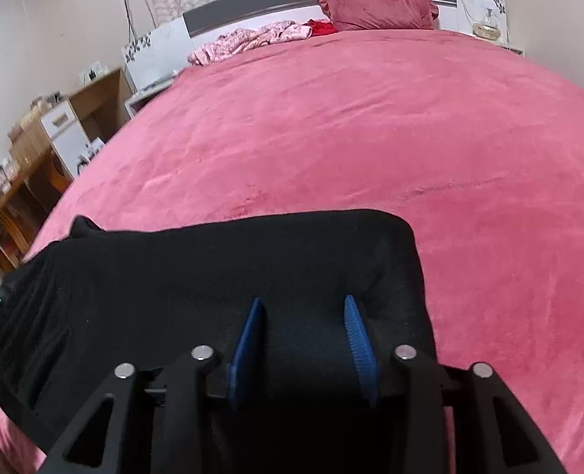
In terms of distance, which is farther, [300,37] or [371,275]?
[300,37]

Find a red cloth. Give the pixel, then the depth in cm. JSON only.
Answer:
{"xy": [324, 27], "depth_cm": 112.7}

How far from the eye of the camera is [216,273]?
5.93 inches

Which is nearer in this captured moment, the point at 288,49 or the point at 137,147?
the point at 137,147

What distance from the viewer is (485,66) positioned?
419 millimetres

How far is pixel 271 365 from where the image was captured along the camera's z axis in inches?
4.12

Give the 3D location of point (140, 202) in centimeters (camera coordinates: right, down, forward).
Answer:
(-17.7, -4.0, 27.2)

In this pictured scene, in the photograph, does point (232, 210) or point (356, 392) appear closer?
point (356, 392)

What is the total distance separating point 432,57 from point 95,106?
2202mm

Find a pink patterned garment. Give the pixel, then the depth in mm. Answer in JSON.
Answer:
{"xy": [253, 42], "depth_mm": 1149}

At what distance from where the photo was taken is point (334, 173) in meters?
0.22

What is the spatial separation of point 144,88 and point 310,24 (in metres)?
1.19

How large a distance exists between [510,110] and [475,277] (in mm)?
316

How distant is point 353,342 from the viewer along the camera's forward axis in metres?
0.10

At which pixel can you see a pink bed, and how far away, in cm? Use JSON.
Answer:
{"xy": [388, 143], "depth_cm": 23.3}

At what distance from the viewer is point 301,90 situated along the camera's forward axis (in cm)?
38.6

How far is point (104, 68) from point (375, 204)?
2.38m

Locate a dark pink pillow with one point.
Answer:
(379, 5)

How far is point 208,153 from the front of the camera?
301 mm

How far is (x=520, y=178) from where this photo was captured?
0.17 m

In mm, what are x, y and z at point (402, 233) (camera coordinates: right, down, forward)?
(61, -2, 139)
